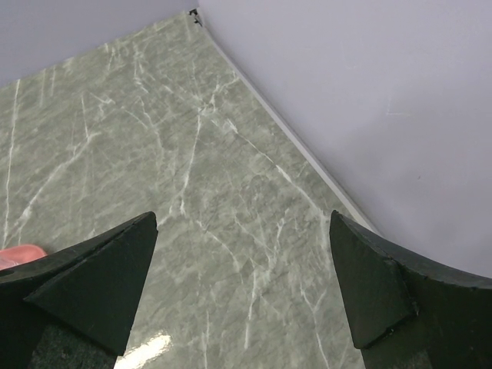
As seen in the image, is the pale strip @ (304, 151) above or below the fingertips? above
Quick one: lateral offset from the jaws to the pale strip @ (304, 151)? right: 7.9 centimetres
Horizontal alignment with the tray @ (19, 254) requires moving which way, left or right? left
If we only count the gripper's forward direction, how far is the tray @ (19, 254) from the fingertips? 8.8 centimetres
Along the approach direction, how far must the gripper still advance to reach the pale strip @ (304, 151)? 22.9 centimetres
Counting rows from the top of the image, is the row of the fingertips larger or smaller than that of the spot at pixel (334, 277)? smaller
